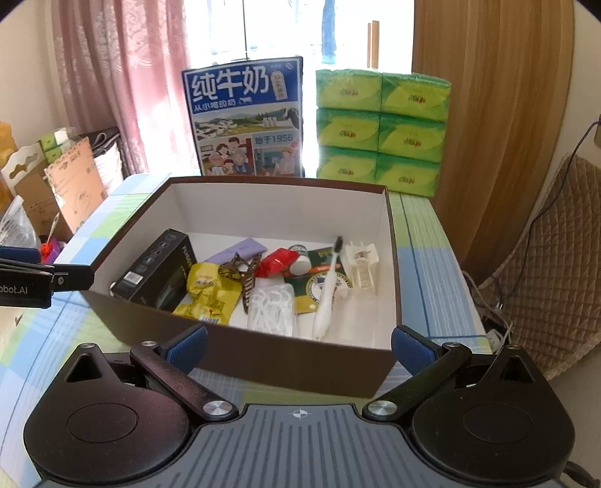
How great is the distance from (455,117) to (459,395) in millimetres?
682

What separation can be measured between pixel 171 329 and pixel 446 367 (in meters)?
0.236

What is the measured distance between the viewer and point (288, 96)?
1.537 feet

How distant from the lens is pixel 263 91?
455 millimetres

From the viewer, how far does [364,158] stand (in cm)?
54.1

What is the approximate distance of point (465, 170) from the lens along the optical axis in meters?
0.620

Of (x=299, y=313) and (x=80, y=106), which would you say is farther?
(x=80, y=106)

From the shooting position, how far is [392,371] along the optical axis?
29.6 cm

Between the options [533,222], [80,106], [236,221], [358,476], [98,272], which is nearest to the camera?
[358,476]

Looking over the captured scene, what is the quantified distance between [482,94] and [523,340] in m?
0.672

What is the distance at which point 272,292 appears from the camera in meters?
0.353

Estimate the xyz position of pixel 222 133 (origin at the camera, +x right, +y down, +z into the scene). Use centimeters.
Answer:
(-15.2, -24.8, 50.1)

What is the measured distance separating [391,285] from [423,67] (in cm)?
51.1

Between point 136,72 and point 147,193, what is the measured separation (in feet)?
3.680

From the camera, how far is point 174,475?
0.035 metres

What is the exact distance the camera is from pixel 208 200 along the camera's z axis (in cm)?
43.2

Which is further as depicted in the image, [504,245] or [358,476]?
[504,245]

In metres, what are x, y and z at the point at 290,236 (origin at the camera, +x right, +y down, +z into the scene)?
(-0.015, -0.037, 0.455)

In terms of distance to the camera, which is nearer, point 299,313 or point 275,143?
point 299,313

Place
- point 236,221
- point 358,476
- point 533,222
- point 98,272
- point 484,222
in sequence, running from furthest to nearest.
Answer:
1. point 484,222
2. point 533,222
3. point 236,221
4. point 98,272
5. point 358,476

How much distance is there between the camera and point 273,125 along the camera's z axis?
508 millimetres

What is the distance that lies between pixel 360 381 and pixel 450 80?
0.629 meters

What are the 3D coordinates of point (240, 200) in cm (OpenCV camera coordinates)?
(-9.1, -9.1, 42.3)
